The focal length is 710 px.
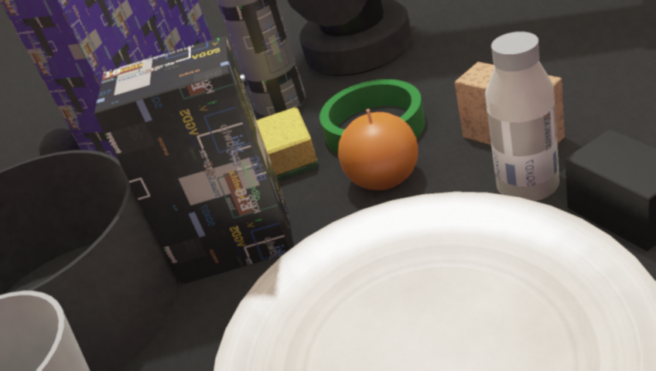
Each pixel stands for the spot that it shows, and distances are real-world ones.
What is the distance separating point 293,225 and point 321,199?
0.035m

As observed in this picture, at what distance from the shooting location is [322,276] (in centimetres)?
49.4

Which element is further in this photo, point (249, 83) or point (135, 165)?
point (249, 83)

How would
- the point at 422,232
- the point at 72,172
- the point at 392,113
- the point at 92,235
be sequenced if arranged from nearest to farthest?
the point at 422,232, the point at 72,172, the point at 92,235, the point at 392,113

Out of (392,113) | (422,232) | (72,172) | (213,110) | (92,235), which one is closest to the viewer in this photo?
(213,110)

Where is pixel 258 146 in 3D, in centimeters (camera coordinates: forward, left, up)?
(49.6, 4.8, 2.7)

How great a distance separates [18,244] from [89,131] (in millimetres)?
131

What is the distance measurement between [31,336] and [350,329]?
0.195m

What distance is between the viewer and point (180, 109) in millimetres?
457

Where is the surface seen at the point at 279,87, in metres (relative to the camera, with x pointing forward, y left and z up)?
(0.684, 0.047, 0.094)

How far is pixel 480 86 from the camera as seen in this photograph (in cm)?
55.6

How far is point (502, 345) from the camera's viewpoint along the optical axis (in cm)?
42.2

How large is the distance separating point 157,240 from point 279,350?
0.135 meters

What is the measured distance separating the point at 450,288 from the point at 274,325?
0.119 metres

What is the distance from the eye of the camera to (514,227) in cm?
48.1

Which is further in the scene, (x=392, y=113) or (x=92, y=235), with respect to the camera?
(x=392, y=113)

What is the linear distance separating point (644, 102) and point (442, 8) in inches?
11.75

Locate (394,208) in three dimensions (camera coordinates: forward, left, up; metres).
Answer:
(0.519, -0.049, -0.017)

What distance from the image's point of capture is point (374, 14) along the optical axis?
0.733 metres

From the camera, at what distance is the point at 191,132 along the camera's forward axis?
468 mm

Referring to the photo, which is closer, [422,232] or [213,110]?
[213,110]

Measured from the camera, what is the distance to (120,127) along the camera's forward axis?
0.457 metres

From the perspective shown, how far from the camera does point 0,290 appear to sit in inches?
22.68
